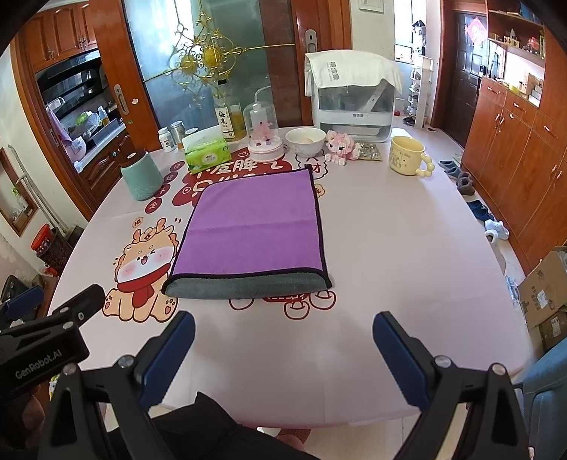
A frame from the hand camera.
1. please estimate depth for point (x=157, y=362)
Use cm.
6.9cm
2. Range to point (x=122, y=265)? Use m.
0.433m
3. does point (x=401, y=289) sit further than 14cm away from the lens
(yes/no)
yes
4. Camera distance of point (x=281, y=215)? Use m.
0.474m
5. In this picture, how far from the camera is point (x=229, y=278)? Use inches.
14.5in
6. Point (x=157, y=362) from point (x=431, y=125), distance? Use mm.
3526mm
